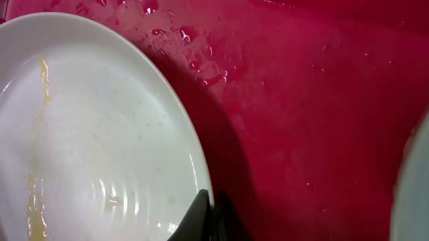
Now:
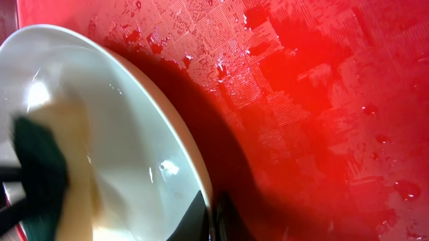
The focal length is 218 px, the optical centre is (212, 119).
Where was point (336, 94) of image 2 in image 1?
[288, 174]
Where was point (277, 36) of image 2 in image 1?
[246, 126]
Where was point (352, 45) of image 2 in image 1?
[298, 140]
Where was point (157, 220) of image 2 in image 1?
out of view
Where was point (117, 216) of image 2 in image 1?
out of view
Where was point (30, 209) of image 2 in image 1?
out of view
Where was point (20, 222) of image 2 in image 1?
out of view
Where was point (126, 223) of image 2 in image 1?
out of view
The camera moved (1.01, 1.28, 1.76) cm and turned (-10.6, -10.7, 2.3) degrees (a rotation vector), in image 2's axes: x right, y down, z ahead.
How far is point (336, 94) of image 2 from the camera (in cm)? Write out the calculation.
Same point in image 1: (288, 174)
Lens distortion: small
Corrected for the turn = (288, 174) rotated by (10.6, 10.7, -2.3) degrees = (336, 131)
Disparity in y = 131 - 94 = 37 px
Pixels from centre = 131 - 119 = 12 px
Depth = (focal length · move down - pixels from centre · move ahead) / disparity = (218 · 1.28 - 12 · 1.76) / 37 = (279.04 - 21.12) / 37 = 257.92 / 37 = 7.0 cm
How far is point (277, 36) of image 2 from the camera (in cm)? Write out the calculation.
Same point in image 1: (246, 126)
Lens distortion: small
Corrected for the turn = (246, 126) rotated by (10.6, 10.7, -2.3) degrees = (290, 82)
Disparity in y = 82 - 36 = 46 px
Pixels from centre = 82 - 119 = -37 px
Depth = (focal length · move down - pixels from centre · move ahead) / disparity = (218 · 1.28 - (-37) · 1.76) / 46 = (279.04 - (-65.12)) / 46 = 344.16 / 46 = 7.5 cm
